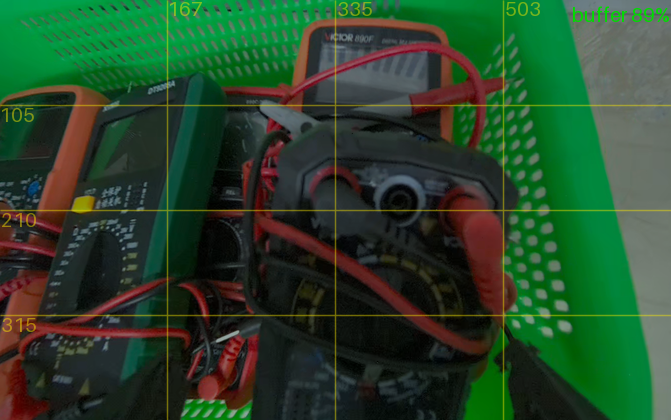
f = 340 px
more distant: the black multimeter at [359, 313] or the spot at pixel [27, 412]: the spot at pixel [27, 412]
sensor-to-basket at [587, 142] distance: 12.9 cm
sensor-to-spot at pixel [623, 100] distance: 22.3 cm
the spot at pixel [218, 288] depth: 18.2 cm
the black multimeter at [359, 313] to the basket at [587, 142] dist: 11.2 cm
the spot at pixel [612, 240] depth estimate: 12.3 cm
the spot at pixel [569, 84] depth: 13.5 cm
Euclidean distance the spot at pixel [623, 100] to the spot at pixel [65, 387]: 34.9 cm
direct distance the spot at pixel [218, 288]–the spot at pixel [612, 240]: 17.6 cm
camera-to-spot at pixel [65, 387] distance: 14.7 cm
